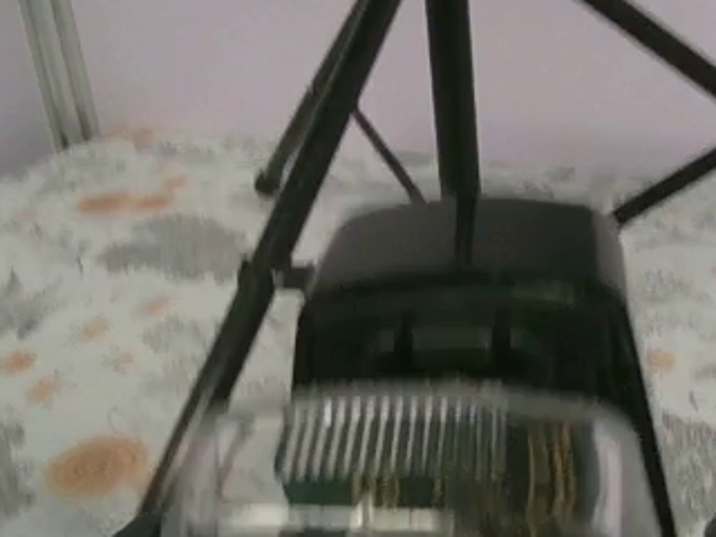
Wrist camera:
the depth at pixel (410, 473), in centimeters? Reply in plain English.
From the viewpoint of this photo, pixel (410, 473) is 7.9 centimeters away.
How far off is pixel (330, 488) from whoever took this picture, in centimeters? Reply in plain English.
Looking through the camera, pixel (330, 488) is about 7.9 centimeters away.
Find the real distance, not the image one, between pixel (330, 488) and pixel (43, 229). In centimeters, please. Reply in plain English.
The vector from pixel (330, 488) to pixel (43, 229) has a length of 63.6 centimeters.
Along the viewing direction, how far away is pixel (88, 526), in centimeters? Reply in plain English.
The distance from the camera to pixel (88, 526) is 38.8 centimeters.
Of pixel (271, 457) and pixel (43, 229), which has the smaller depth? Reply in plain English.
Depth-wise, of pixel (271, 457) and pixel (43, 229), the nearer is pixel (271, 457).
